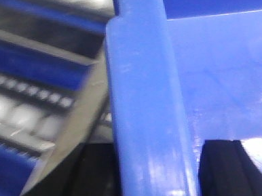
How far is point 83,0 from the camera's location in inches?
17.92

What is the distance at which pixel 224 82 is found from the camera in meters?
0.294

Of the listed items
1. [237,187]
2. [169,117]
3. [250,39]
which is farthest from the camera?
[250,39]

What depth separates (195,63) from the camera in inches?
11.76

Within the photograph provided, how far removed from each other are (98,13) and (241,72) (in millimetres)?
233

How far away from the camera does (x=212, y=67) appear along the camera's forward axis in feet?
0.995

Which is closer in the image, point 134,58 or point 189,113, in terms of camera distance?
point 134,58

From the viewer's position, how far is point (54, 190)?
0.085 meters

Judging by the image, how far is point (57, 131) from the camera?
37.7 centimetres

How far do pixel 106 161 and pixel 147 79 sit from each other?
3.0 cm

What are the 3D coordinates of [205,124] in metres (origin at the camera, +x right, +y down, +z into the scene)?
(0.059, 0.021, 0.269)

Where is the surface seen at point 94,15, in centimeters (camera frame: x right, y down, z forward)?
(-4.9, -11.2, 45.2)

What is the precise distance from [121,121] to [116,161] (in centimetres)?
1.2

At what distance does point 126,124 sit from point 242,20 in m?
0.236

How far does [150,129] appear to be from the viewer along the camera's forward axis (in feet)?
0.340

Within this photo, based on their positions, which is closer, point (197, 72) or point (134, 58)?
point (134, 58)

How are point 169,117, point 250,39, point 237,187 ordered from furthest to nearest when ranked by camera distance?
point 250,39, point 169,117, point 237,187

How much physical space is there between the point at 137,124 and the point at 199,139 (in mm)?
200

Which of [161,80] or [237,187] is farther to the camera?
[161,80]

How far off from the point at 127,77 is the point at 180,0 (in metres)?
0.163

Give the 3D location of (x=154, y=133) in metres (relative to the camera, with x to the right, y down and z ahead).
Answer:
(0.007, 0.011, 0.103)

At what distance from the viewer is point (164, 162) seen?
0.098 m

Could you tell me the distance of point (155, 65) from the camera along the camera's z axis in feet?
0.361
